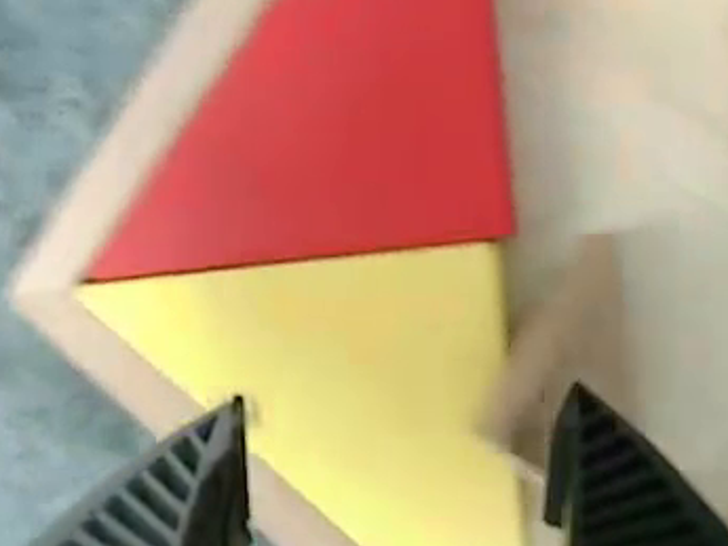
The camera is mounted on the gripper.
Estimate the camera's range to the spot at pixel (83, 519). 10.1 cm
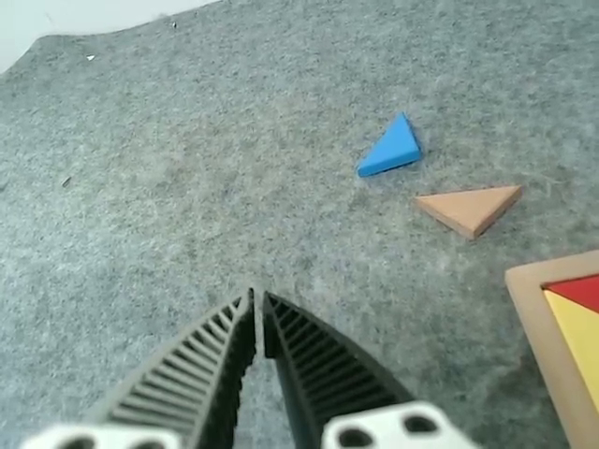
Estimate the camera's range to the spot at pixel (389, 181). 23.8 cm
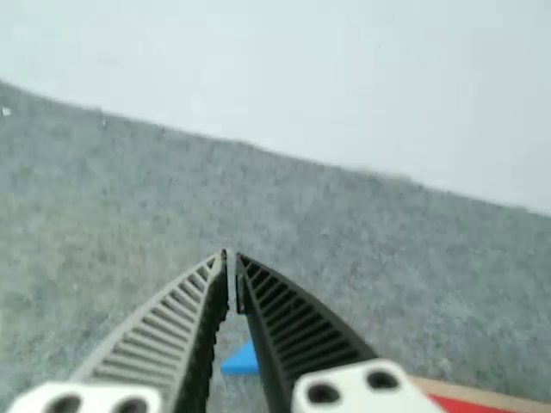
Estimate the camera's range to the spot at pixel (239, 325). 27.7 cm
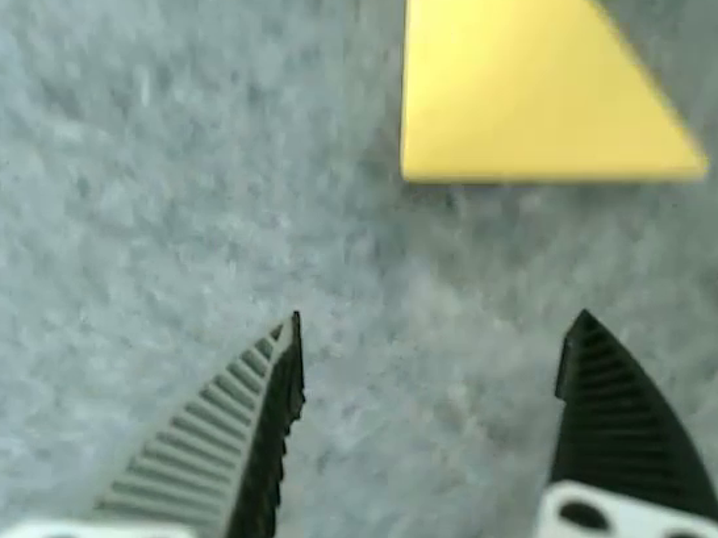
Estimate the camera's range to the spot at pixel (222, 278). 14.8 cm
